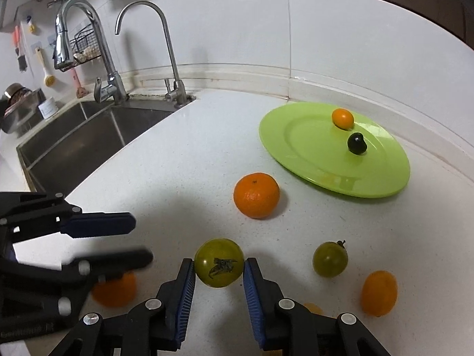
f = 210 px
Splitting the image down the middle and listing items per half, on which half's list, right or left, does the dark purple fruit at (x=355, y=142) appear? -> right
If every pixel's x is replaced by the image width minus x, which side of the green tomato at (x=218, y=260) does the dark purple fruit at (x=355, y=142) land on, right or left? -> left
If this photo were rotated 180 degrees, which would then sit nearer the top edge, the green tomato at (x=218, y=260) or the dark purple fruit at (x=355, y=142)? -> the green tomato
